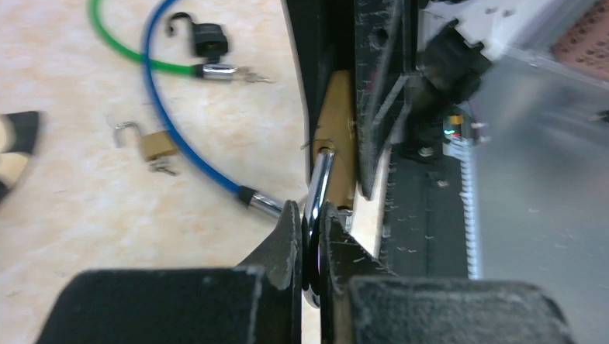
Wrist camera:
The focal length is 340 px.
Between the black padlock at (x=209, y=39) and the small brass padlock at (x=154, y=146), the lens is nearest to the small brass padlock.
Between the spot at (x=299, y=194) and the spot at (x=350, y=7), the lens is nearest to the spot at (x=350, y=7).
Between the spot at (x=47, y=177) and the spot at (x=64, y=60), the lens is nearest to the spot at (x=47, y=177).
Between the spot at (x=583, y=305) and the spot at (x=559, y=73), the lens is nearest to the spot at (x=583, y=305).
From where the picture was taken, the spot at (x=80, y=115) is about 42 centimeters away.
